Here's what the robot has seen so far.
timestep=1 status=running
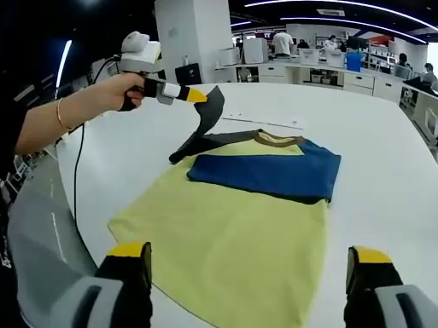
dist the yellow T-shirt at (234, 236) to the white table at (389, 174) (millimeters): 348
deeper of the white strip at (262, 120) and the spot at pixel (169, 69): spot at pixel (169, 69)
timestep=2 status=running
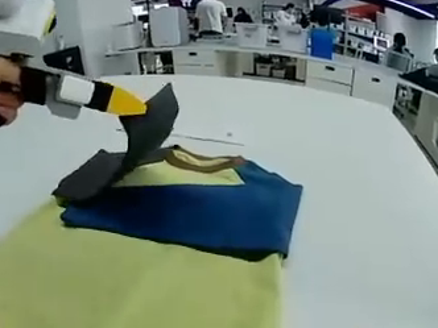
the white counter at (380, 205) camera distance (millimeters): 383
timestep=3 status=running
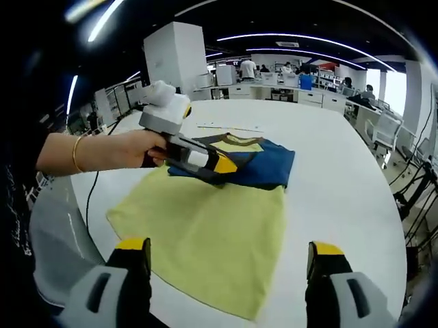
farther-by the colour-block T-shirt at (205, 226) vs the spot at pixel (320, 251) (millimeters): 153
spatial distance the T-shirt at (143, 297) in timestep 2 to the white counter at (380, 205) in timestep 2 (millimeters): 367
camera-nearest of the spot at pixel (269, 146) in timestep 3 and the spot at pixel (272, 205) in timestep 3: spot at pixel (272, 205) in timestep 3
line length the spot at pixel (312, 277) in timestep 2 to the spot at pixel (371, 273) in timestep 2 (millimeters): 79
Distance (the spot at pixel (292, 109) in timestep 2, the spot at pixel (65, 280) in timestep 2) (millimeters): 684
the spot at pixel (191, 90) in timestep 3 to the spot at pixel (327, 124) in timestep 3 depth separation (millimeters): 2035
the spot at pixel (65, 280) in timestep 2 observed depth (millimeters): 238
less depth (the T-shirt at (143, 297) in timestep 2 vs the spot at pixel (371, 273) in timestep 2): T-shirt at (143, 297) in timestep 2
